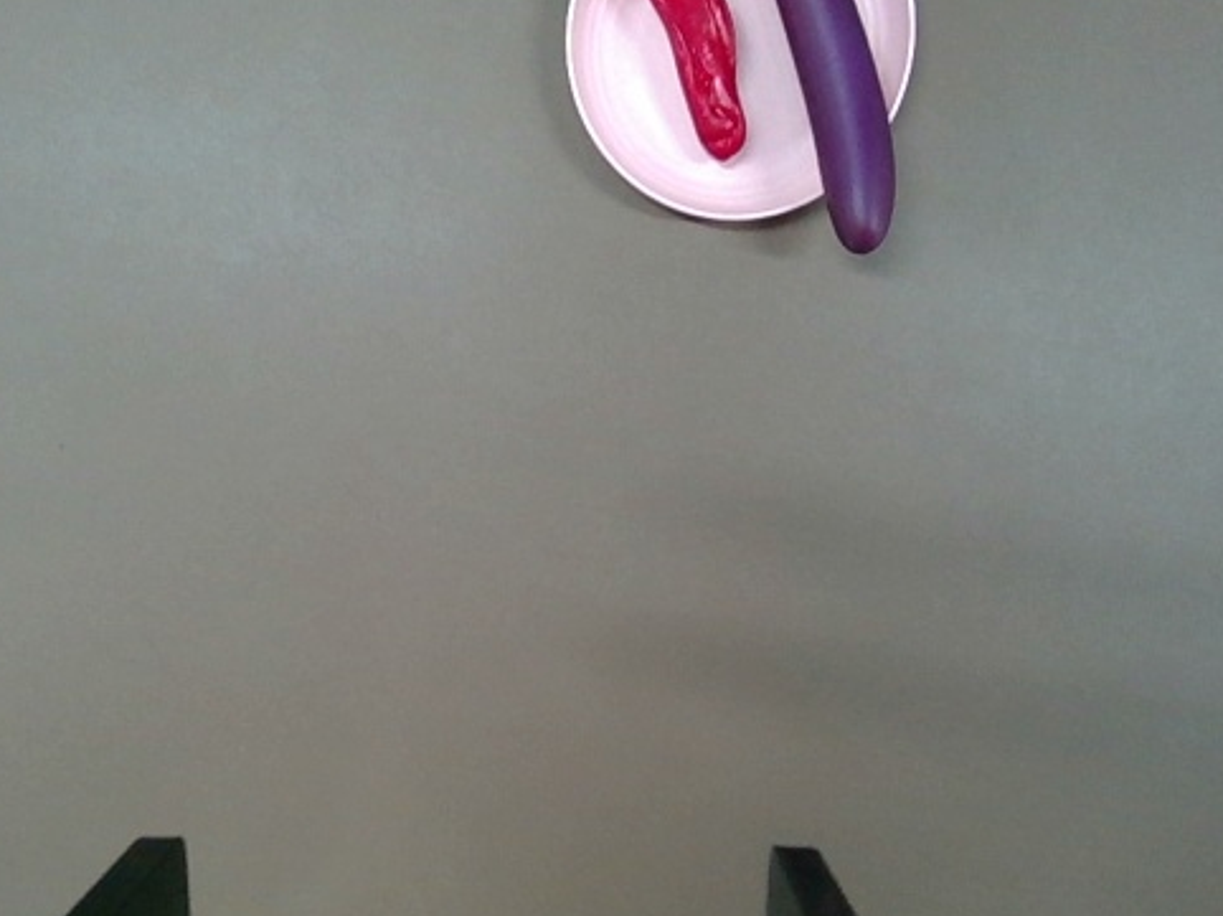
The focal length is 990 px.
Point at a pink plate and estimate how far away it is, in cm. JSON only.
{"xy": [673, 166], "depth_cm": 58.8}
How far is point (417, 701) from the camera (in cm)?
66.4
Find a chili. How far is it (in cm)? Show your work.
Pixel: (686, 39)
Edge pixels: (671, 38), (729, 14)
Size in pixels = √((729 - 671)² + (38 - 14)²) = 63 px
Actual size ≈ 3.5 cm
Distance from the camera = focal length × actual size / size in pixels = 990 × 3.5 / 63 = 55.0 cm
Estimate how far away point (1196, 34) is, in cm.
57.8
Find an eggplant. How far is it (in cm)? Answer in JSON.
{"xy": [833, 67], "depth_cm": 52.1}
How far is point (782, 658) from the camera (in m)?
0.65
